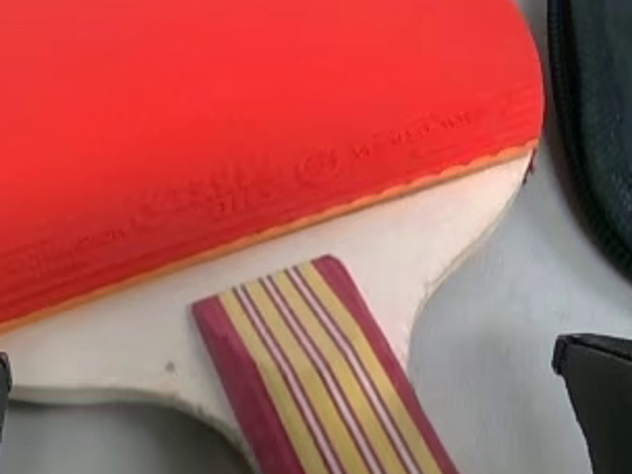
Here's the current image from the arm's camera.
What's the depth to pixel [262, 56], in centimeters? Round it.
About 15 cm

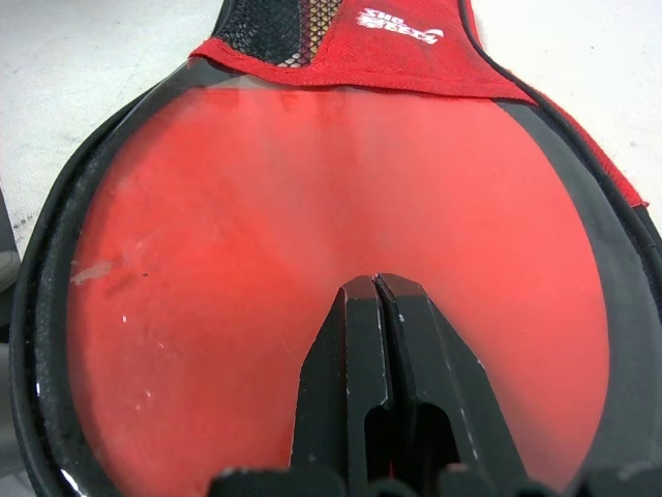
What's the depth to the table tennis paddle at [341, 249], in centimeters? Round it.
About 11 cm

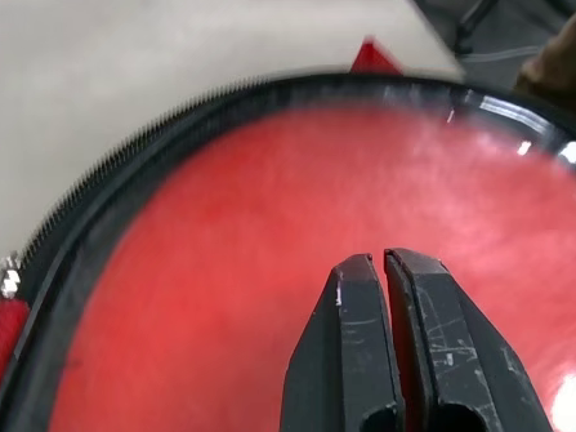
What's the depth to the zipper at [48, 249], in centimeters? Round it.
About 12 cm

